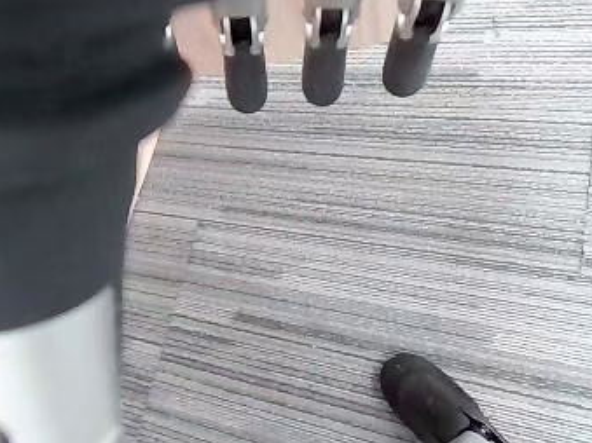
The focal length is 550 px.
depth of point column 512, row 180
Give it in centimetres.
62.4
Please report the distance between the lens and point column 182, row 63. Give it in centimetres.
6.4
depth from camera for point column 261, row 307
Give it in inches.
25.2
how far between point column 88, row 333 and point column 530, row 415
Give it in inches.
21.9
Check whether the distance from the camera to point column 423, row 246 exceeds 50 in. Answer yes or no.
No
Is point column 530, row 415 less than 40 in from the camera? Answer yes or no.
Yes
